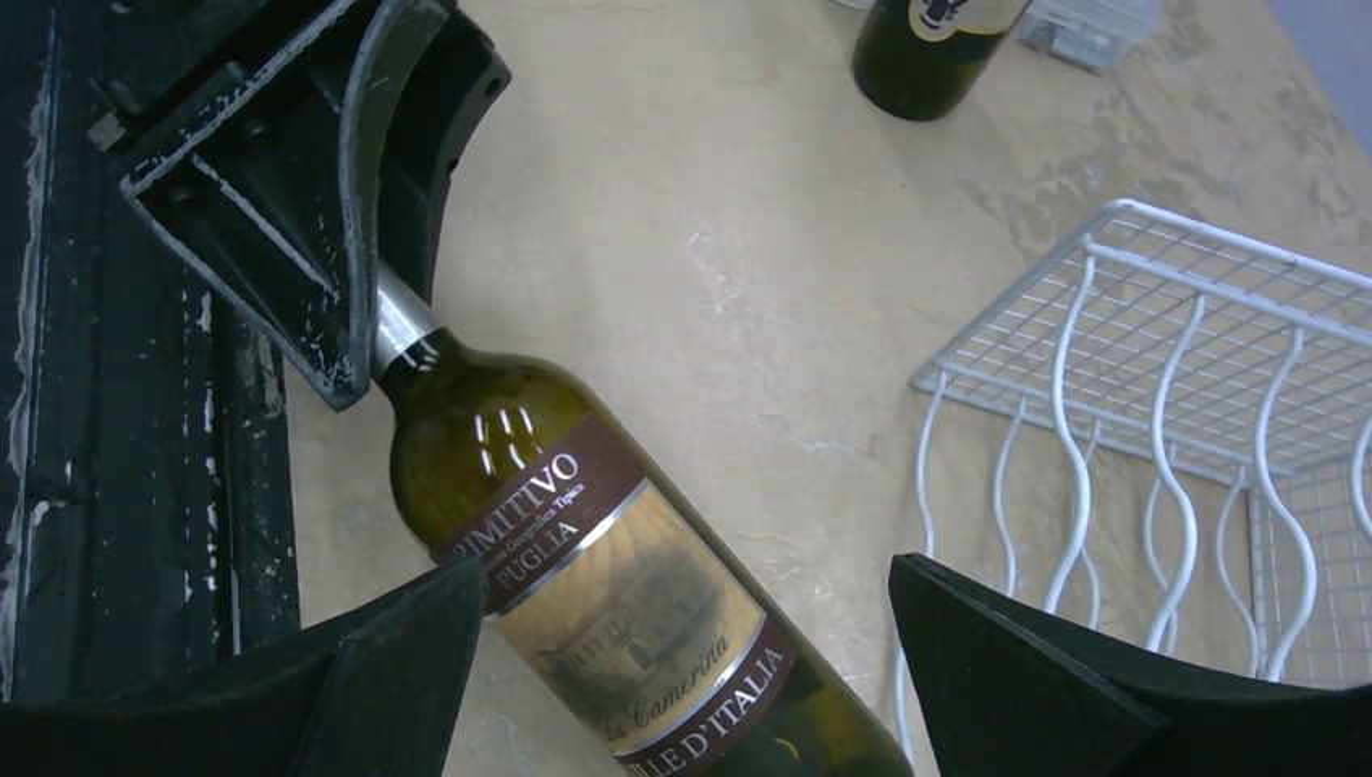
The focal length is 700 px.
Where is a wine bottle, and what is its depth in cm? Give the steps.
Position in the image: (631, 607)
Edge pixels: (507, 642), (677, 492)
Span in pixels = sqrt((677 - 507)^2 + (642 - 492)^2) = 227 px
True span: about 6.7 cm
Distance = focal length * true span / span in pixels = 700 * 6.7 / 227 = 20.7 cm
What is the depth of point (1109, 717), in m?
0.071
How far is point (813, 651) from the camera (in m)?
0.231
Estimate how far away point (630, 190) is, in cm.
36.6
